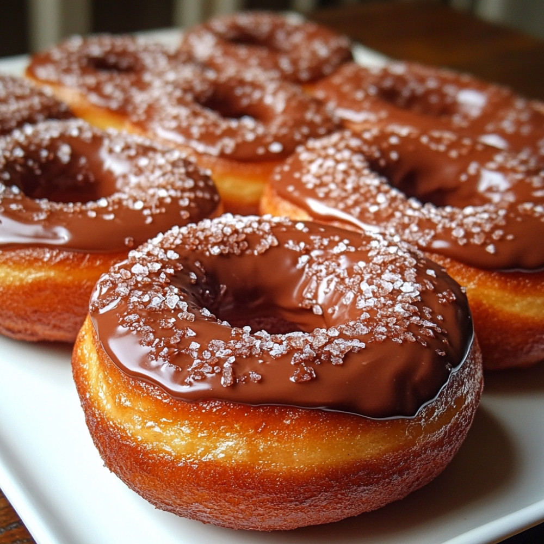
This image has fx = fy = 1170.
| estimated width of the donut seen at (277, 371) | 9.0 cm |
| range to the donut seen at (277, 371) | 25.3 cm |
